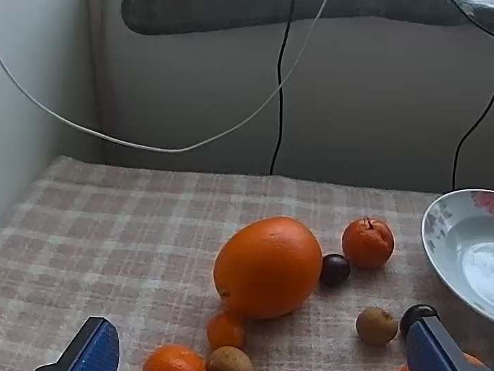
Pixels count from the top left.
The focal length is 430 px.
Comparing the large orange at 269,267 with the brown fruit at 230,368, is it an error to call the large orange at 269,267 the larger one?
no
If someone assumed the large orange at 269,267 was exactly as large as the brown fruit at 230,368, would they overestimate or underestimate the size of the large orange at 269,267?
underestimate
